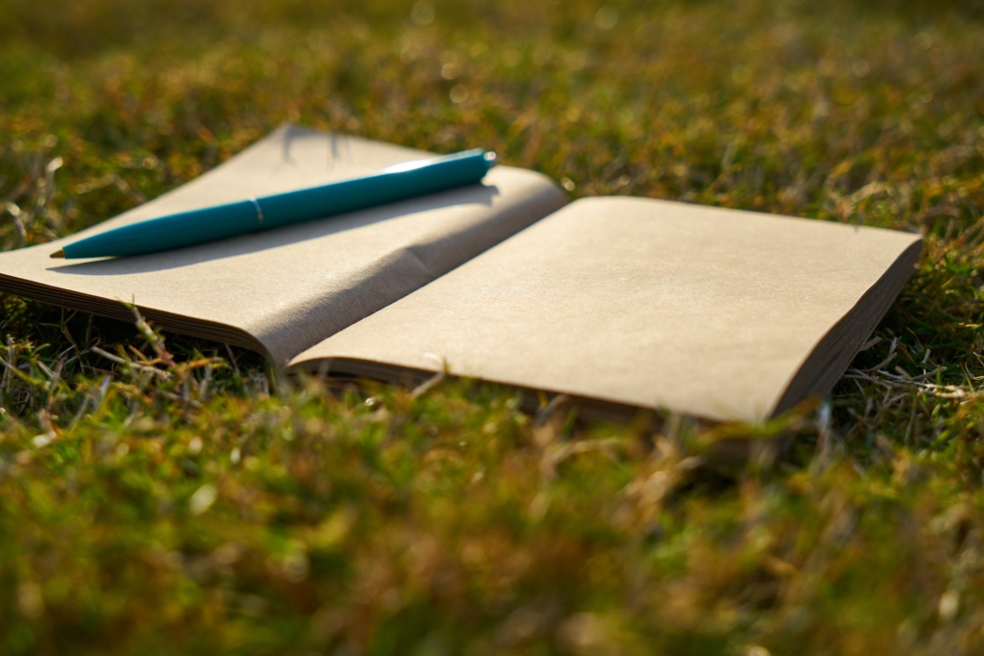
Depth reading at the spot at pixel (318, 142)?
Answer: 0.463 m
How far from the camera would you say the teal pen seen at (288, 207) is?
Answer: 0.388 m
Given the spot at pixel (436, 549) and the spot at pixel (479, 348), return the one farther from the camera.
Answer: the spot at pixel (479, 348)
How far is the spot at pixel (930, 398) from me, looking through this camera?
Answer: 0.335 m
